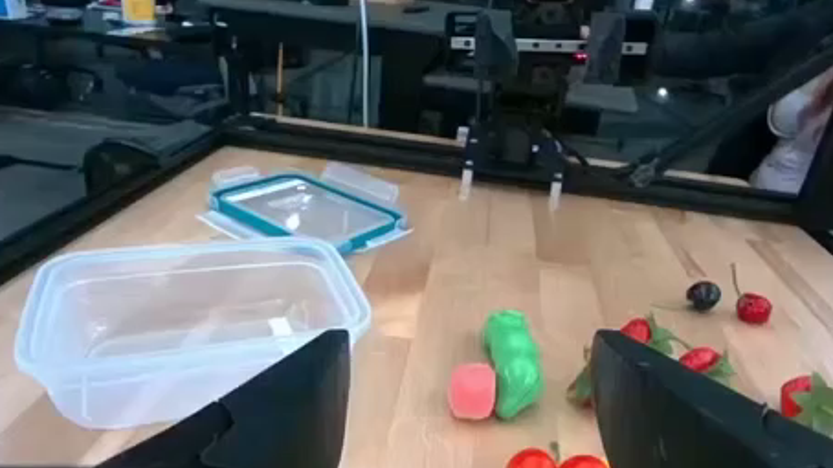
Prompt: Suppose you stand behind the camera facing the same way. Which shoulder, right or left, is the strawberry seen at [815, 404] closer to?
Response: right

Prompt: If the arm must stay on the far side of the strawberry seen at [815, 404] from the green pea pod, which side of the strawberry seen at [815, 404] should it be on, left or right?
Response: right

